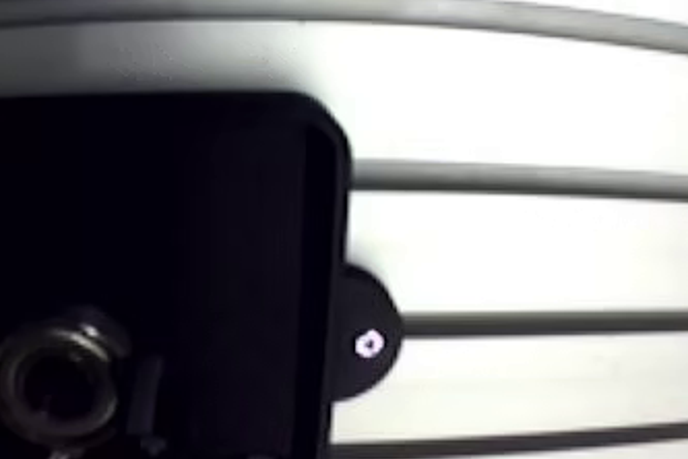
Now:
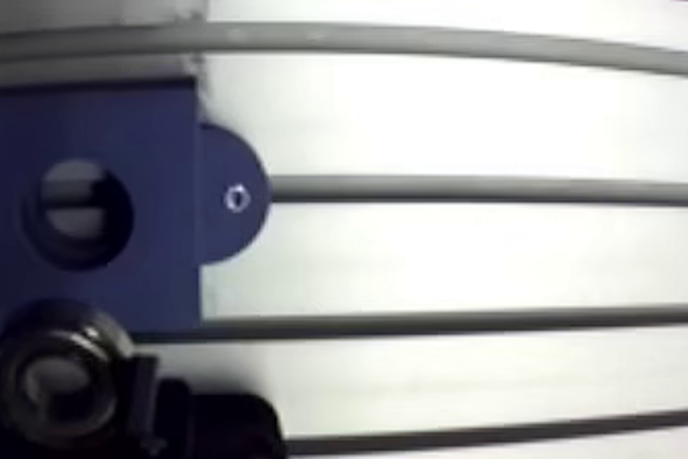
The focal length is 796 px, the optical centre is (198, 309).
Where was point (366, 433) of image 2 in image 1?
[446, 161]
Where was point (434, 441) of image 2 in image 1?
[527, 186]
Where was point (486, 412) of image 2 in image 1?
[589, 148]
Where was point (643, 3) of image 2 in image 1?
out of view
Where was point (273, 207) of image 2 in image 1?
out of view
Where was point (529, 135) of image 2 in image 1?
out of view
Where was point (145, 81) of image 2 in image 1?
out of view
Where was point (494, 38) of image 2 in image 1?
out of view
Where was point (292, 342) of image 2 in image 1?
[354, 24]
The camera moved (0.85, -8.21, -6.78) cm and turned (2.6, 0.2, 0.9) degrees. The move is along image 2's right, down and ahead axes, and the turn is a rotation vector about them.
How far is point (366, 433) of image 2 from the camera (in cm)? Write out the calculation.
Match in image 1: (446, 161)
Lens distortion: too large to triangulate
Depth by eye ≈ 29.6 cm
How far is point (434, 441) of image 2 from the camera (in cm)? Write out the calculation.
Match in image 1: (527, 186)
Lens distortion: too large to triangulate
Depth by eye ≈ 30.2 cm
